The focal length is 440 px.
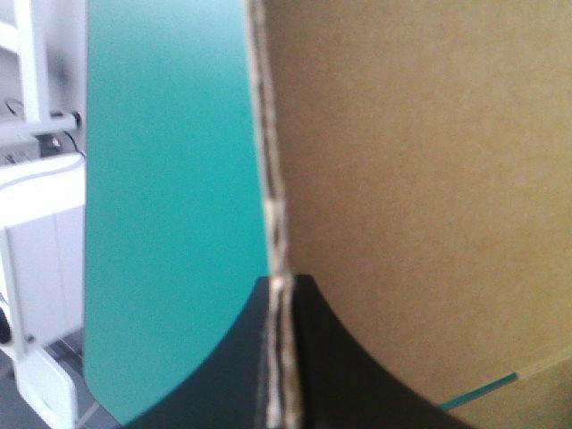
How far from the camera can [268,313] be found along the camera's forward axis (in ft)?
0.310

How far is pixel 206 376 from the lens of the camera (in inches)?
2.84

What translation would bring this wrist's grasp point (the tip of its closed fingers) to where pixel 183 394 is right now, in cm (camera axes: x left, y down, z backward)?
(1.6, -0.1, 5.3)

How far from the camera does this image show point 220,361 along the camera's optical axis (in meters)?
0.077

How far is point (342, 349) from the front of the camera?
81mm

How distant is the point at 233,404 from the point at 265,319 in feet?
0.095

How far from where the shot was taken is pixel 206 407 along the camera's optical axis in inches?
2.48

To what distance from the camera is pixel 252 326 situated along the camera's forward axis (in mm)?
89

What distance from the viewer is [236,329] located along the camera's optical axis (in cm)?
8.8

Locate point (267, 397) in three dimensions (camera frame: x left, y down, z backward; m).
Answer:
(0.002, 0.031, -0.068)

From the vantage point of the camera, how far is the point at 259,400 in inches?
2.54

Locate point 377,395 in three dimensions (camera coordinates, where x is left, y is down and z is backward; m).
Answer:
(-0.014, 0.030, -0.066)

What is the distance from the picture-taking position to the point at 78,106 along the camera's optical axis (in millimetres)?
439

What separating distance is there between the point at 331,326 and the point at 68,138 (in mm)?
453

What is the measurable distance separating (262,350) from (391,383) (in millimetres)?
24

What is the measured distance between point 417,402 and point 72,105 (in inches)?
18.03

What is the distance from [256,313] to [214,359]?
0.059 feet

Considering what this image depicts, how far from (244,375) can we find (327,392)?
14mm

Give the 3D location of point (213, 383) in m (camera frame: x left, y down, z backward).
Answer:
(0.011, 0.030, -0.070)
